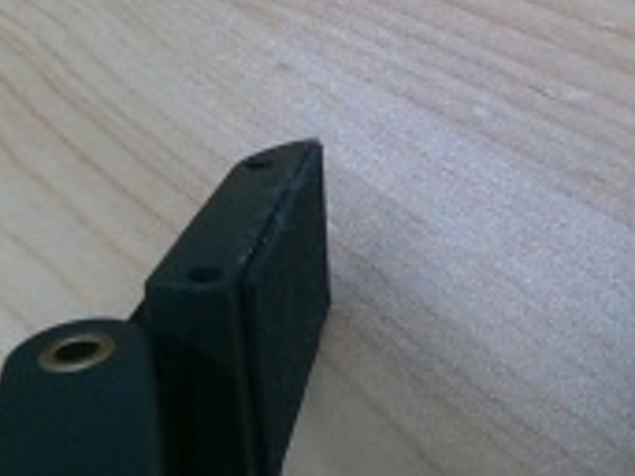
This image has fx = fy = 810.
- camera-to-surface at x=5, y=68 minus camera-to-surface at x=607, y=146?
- about 0.9 in
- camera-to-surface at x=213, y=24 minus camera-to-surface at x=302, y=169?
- about 1.8 in
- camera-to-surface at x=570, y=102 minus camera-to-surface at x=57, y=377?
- about 2.0 in
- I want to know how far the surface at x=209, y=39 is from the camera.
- about 5.2 in
